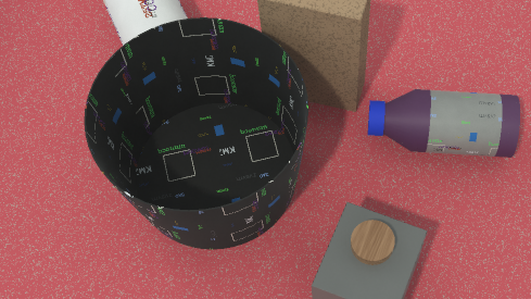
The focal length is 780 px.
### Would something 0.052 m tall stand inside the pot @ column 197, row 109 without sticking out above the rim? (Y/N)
Y.

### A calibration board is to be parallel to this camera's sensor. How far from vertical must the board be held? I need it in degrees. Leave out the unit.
62

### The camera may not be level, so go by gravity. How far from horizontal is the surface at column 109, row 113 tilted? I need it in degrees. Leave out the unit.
83

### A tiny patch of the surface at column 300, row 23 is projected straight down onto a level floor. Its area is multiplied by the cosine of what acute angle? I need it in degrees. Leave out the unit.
90

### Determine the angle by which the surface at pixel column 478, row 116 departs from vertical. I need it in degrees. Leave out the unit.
73

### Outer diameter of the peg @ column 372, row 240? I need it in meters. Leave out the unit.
0.033

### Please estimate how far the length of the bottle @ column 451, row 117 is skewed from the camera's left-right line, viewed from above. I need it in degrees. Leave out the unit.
6

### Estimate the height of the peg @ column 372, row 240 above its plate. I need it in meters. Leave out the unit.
0.009

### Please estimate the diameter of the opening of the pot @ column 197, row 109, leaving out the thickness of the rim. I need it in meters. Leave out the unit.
0.163

